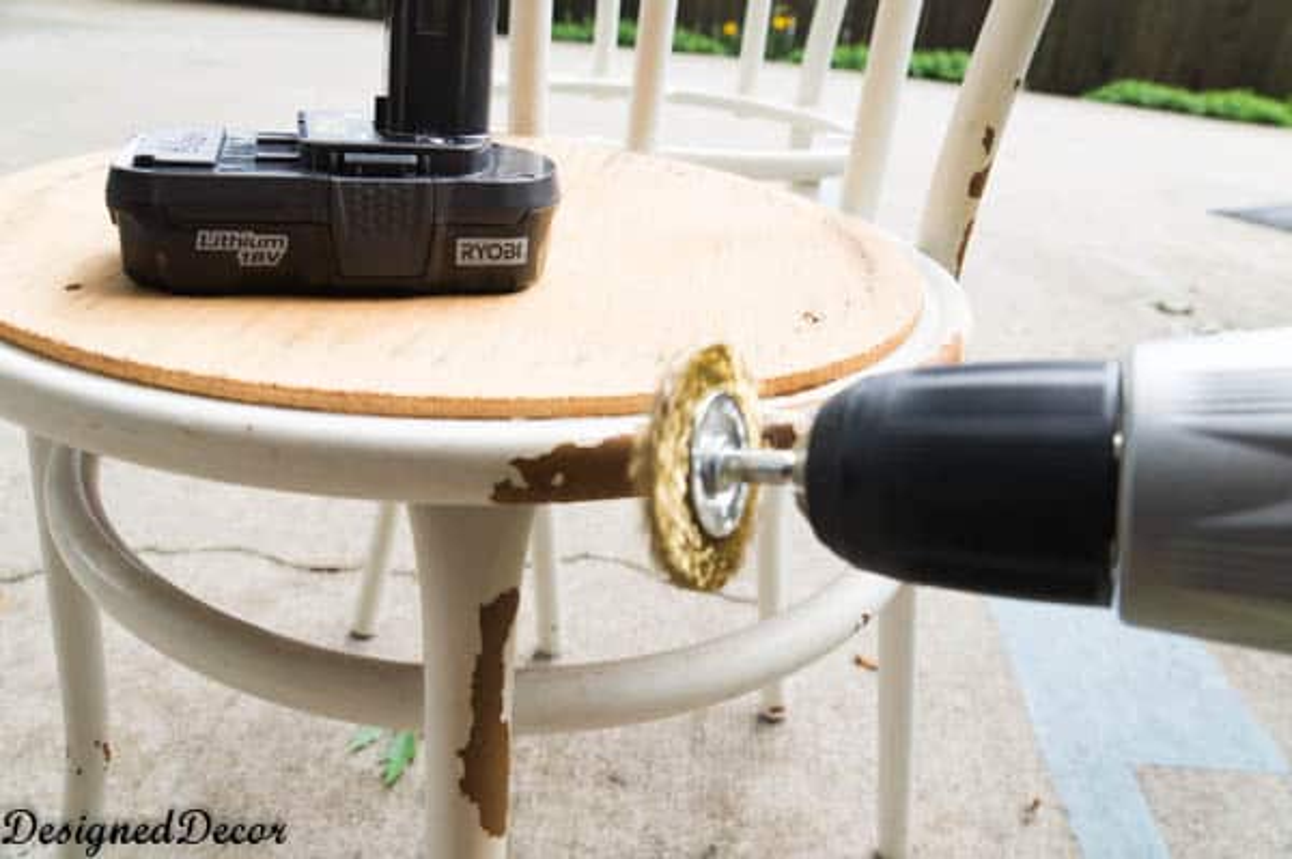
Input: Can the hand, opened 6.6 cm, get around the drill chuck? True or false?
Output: True
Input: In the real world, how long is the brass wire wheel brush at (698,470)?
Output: Best guess, 5.2 cm.
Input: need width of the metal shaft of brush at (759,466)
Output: Around 0.7 cm, I'd say.
